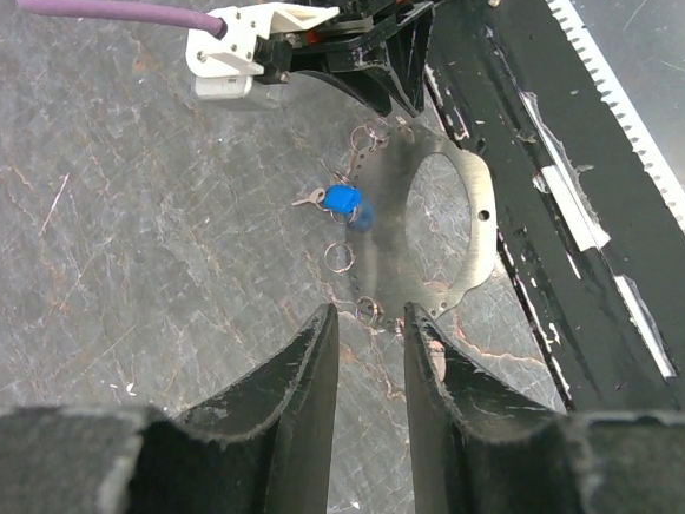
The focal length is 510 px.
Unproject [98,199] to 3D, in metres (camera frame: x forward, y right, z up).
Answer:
(0.518, -0.241, 0.057)

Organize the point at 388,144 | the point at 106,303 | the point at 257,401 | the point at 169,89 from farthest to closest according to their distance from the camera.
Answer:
the point at 169,89
the point at 106,303
the point at 388,144
the point at 257,401

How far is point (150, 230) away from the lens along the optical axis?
0.486 m

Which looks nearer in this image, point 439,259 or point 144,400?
point 439,259

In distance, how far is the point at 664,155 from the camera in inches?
13.57

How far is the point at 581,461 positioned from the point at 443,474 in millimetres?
37

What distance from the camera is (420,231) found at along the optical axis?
0.395 m

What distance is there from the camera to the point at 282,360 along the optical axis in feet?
0.343

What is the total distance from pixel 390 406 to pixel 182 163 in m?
0.299

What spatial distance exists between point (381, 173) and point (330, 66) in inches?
5.58

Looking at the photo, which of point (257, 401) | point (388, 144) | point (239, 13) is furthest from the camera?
point (388, 144)

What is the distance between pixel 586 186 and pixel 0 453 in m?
0.384

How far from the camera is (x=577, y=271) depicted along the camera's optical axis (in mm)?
348

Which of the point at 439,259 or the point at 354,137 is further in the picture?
the point at 354,137

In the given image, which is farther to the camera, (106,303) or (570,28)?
(106,303)

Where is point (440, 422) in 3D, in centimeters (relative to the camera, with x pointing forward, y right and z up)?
(7.1, 1.4, -2.3)

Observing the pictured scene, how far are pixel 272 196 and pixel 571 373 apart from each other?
0.907 ft

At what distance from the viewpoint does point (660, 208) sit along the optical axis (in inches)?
13.19

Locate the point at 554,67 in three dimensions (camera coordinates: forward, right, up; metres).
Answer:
(0.387, 0.167, 0.149)

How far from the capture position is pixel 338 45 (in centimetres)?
28.1

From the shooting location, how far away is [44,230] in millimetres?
533

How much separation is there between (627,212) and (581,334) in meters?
0.091

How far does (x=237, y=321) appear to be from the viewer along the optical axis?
430mm
